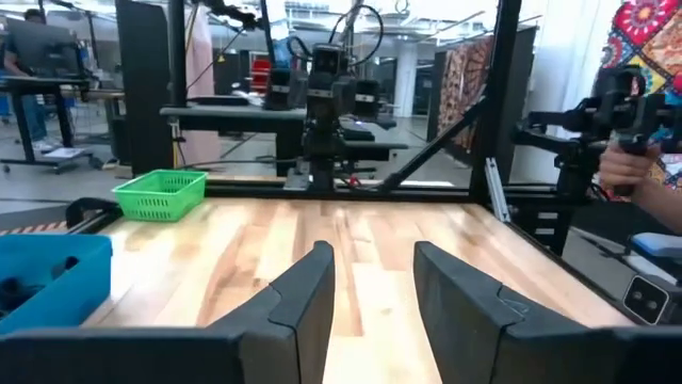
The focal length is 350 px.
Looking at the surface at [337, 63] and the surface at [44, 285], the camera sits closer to the surface at [44, 285].
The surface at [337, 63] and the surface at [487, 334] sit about 22.9 inches from each other.
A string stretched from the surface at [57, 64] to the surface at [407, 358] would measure 183.8 inches.
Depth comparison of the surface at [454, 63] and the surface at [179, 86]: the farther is the surface at [454, 63].
